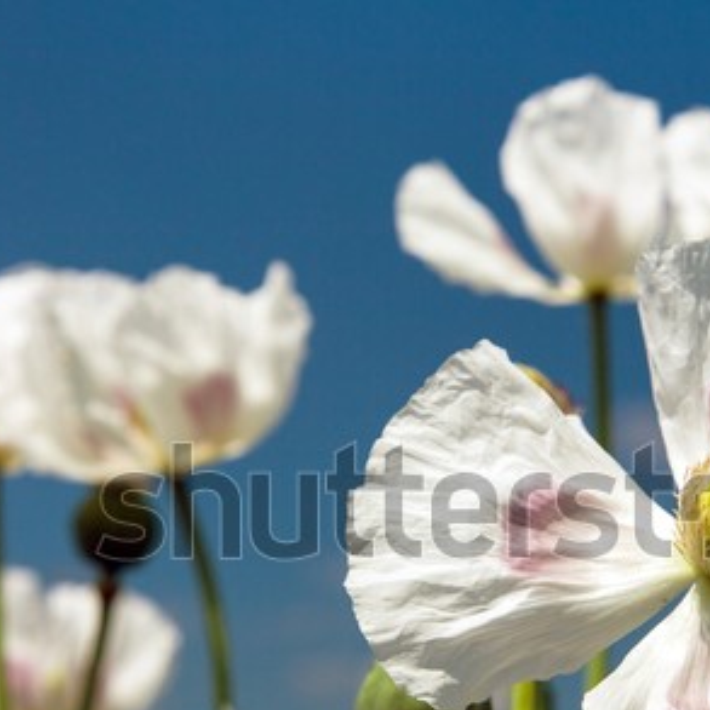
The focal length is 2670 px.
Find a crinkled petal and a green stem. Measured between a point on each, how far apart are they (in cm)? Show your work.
Crinkled petal: at (497, 536), depth: about 38.1 cm
Green stem: at (219, 703), depth: about 61.2 cm
Offset across the image: about 7.5 cm
Depth offset = 61.2 - 38.1 = 23.1 cm
Straight-line distance = sqrt(offset across the image^2 + depth offset^2) = sqrt(7.5^2 + 23.1^2) = 24.3 cm
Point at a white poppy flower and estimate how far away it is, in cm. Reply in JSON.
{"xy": [703, 682], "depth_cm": 39.1}
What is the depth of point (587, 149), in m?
0.679
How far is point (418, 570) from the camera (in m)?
0.371
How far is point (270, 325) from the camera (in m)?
0.682
